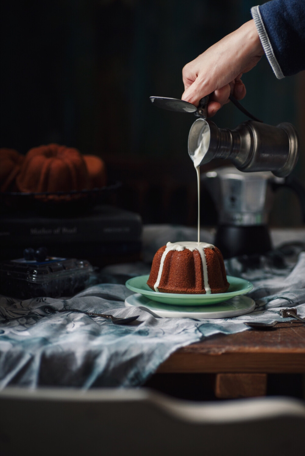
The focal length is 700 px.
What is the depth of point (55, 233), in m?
1.102
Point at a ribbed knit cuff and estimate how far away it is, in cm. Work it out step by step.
Location: (266, 42)
Endpoints: (252, 7), (280, 79)
Size in pixels = √((280 - 252)² + (79 - 7)²) = 77 px
Real size ≈ 9.7 cm
Distance = focal length · real size / size in pixels = 700 · 9.7 / 77 = 88.2 cm
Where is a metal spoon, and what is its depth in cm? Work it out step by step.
Location: (104, 316)
Endpoints: (58, 310), (138, 318)
Size in pixels = √((138 - 58)² + (318 - 310)²) = 80 px
Real size ≈ 9.1 cm
Distance = focal length · real size / size in pixels = 700 · 9.1 / 80 = 79.6 cm
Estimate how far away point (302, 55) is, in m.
0.894
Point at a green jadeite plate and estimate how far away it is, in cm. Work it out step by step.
Location: (189, 298)
Endpoints: (126, 286), (248, 292)
Size in pixels = √((248 - 126)² + (292 - 286)²) = 122 px
Real size ≈ 14.9 cm
Distance = focal length · real size / size in pixels = 700 · 14.9 / 122 = 85.5 cm
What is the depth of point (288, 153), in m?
0.922
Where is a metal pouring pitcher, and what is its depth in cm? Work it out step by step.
Location: (239, 141)
Endpoints: (150, 98), (296, 160)
Size in pixels = √((296 - 150)² + (160 - 98)²) = 159 px
Real size ≈ 20.4 cm
Distance = focal length · real size / size in pixels = 700 · 20.4 / 159 = 89.8 cm
